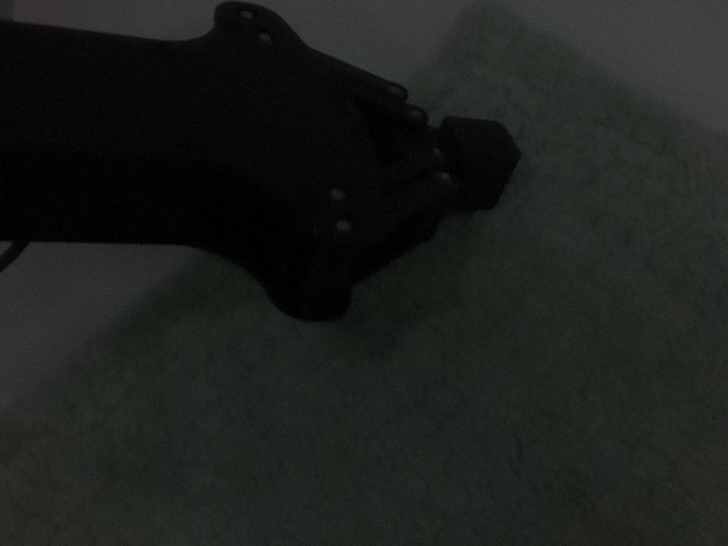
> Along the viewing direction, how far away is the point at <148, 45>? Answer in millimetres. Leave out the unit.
214
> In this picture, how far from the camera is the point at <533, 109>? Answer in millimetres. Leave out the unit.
270
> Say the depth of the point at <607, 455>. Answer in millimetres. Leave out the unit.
221
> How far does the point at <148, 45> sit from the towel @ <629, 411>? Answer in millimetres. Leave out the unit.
134
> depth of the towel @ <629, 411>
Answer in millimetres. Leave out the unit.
225
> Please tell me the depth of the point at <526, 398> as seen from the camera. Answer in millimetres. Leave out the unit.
230
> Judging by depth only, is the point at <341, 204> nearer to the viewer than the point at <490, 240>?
Yes.
